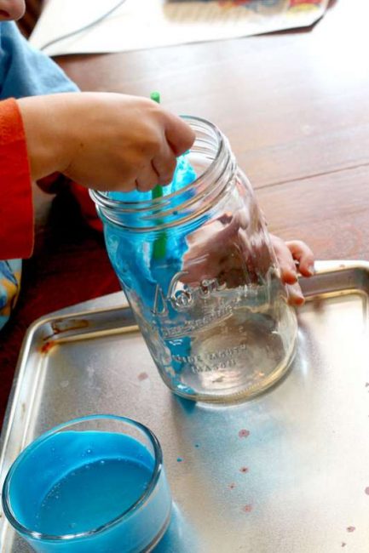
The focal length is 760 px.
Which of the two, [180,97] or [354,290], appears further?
[180,97]

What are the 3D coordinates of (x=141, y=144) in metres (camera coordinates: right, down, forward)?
(-0.02, -0.07, 0.38)

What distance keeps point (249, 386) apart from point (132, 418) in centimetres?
8

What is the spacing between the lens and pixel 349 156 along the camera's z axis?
612 mm

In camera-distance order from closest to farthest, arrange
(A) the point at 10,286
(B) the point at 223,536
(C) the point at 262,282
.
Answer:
(B) the point at 223,536
(C) the point at 262,282
(A) the point at 10,286

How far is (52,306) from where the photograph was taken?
1.91ft

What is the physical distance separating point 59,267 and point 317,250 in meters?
0.21

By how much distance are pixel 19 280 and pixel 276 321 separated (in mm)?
232

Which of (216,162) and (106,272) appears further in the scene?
(106,272)

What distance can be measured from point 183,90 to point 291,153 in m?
0.18

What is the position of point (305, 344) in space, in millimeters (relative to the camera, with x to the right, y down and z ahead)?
(76, 43, 479)

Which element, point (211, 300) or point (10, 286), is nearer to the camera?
point (211, 300)

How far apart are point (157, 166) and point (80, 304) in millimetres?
200

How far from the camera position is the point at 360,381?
443 mm

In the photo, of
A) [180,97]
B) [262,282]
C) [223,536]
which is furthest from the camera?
[180,97]

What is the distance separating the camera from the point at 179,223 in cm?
41

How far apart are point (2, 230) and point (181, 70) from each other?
46 cm

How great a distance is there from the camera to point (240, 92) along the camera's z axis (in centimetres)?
74

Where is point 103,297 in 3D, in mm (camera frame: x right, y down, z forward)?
(-60, 15, 560)

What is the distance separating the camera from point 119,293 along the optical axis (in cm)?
56

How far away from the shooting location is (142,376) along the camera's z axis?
19.6 inches

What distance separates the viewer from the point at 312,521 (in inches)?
15.2

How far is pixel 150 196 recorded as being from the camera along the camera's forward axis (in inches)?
16.8
